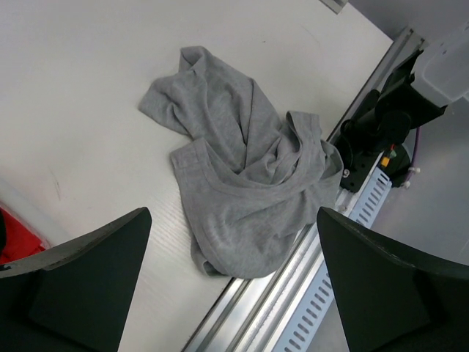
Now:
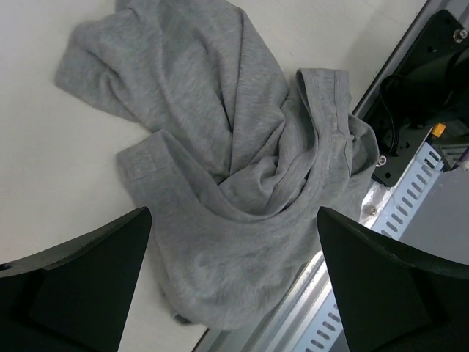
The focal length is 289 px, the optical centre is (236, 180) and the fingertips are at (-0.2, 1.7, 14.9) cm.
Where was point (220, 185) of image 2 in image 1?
[239, 174]
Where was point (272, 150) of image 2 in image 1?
[273, 152]
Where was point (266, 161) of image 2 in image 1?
[270, 155]
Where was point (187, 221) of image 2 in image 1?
[217, 193]
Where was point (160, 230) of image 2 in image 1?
[197, 200]
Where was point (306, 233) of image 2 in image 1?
[298, 207]
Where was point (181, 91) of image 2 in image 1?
[216, 116]
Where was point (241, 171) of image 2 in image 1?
[253, 163]
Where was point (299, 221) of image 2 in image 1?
[292, 191]
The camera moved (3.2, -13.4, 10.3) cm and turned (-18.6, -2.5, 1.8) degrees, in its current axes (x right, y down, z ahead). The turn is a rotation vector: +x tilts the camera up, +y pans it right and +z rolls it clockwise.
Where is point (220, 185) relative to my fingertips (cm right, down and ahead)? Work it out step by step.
Same point in image 1: (239, 174)
Lens distortion: small
With the camera's turn undone = (239, 174) rotated by (18.6, 2.5, -1.8) degrees = (251, 76)
Disparity in y = 76 - 185 = -109 px
Pixels from centre = 76 - 180 = -104 px
Depth = (focal length * move down - pixels from centre * move ahead) / disparity = (289 * (-13.4) - (-104) * 10.3) / (-109) = (-3872.6 - (-1071.2)) / (-109) = -2801.4 / (-109) = 25.7 cm
Right of the camera = (x - centre x) * depth / focal length = (220 - 236) * 25.7 / 289 = -1.4 cm
Down from the camera = (y - centre y) * depth / focal length = (185 - 180) * 25.7 / 289 = 0.4 cm
From the fingertips = (right, down, depth) - fingertips = (-1.4, 0.4, 25.7) - (-0.2, 1.7, 14.9) = (-1.2, -1.3, 10.8) cm
Between the fingers? no
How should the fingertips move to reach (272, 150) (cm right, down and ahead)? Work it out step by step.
Same point in image 1: (273, 152)
Lens distortion: small
With the camera's turn undone = (273, 152) rotated by (18.6, 2.5, -1.8) degrees = (287, 48)
Disparity in y = 48 - 150 = -102 px
Pixels from centre = 48 - 180 = -132 px
Depth = (focal length * move down - pixels from centre * move ahead) / disparity = (289 * (-13.4) - (-132) * 10.3) / (-102) = (-3872.6 - (-1359.6)) / (-102) = -2513 / (-102) = 24.6 cm
Right of the camera = (x - centre x) * depth / focal length = (272 - 236) * 24.6 / 289 = 3.1 cm
Down from the camera = (y - centre y) * depth / focal length = (150 - 180) * 24.6 / 289 = -2.6 cm
From the fingertips = (right, down, depth) - fingertips = (3.1, -2.6, 24.6) - (-0.2, 1.7, 14.9) = (3.3, -4.3, 9.7) cm
Between the fingers? no
